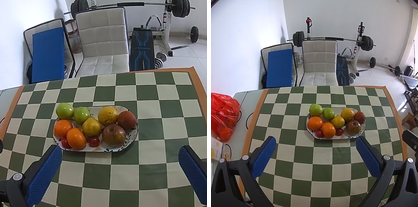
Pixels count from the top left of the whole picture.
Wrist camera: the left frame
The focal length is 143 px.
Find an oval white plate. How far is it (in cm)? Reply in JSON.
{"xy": [131, 138], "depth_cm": 39.8}
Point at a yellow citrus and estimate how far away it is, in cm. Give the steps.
Position in the image: (107, 115)
Edge pixels: (97, 118), (118, 113)
Span in the image = √((118 − 97)² + (118 − 113)²) = 22 px
Real span ≈ 6.1 cm
Depth = focal length × real span / span in the image = 143 × 6.1 / 22 = 39.6 cm
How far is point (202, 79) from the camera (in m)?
1.474
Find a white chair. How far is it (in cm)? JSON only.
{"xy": [102, 38], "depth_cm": 105.1}
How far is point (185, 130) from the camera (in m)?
0.413
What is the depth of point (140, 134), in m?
0.423
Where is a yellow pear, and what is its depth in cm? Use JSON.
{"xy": [91, 126], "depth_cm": 38.5}
